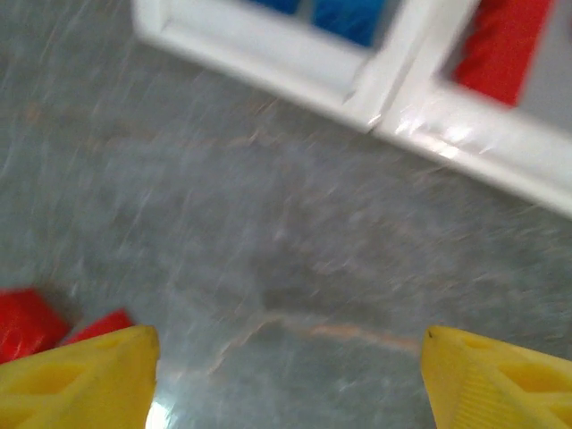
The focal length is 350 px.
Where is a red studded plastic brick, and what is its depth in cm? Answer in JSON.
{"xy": [501, 46], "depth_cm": 15.1}
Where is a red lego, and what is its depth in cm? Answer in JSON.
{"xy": [32, 328], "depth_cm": 15.6}
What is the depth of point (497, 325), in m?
0.17
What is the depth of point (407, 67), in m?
0.13
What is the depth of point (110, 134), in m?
0.19
